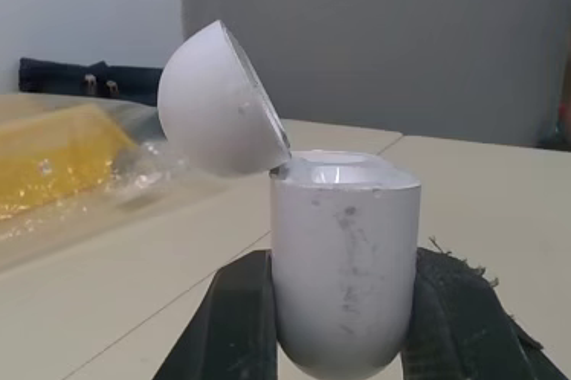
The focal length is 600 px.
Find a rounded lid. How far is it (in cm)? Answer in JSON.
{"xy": [217, 113], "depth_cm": 7.8}
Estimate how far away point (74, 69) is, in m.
0.652
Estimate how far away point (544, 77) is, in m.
0.881
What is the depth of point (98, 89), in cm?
63.2
